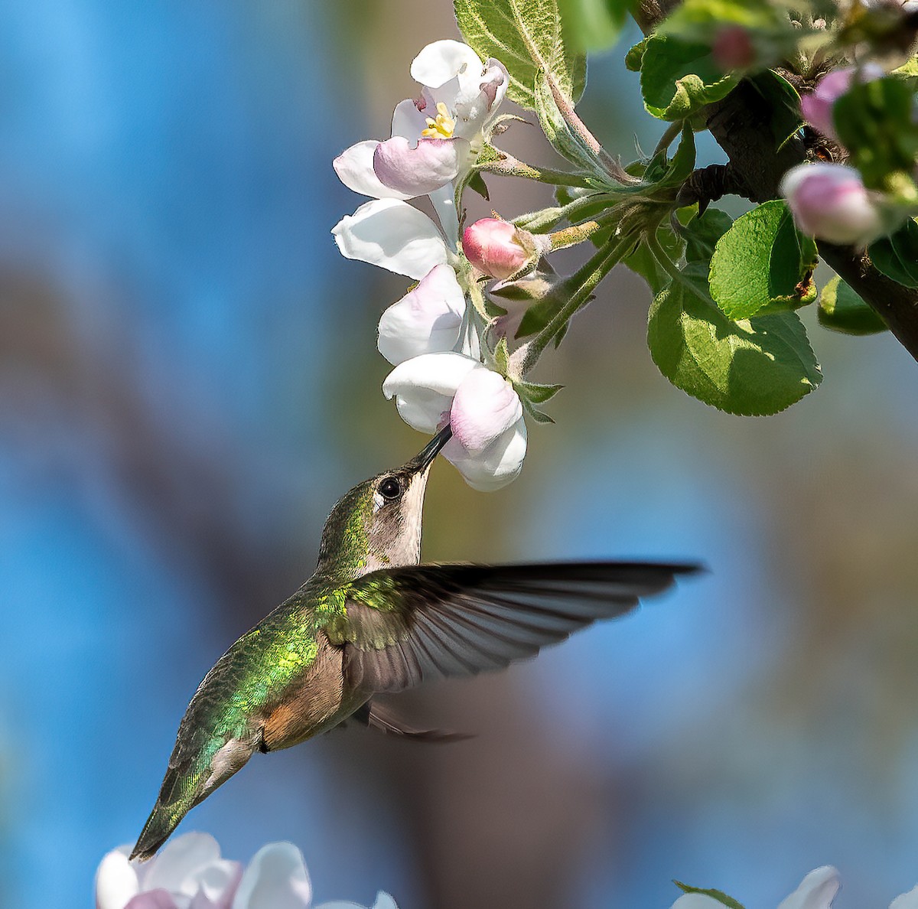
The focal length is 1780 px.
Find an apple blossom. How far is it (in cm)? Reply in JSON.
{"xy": [431, 130], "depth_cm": 26.3}
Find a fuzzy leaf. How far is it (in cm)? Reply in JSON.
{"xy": [728, 350], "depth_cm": 26.3}
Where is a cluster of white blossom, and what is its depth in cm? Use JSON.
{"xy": [439, 261], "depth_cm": 26.4}
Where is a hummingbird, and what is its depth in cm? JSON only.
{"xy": [378, 637], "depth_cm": 31.4}
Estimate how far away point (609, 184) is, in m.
0.25
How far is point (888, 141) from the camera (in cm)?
18.2
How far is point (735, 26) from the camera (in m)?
0.17
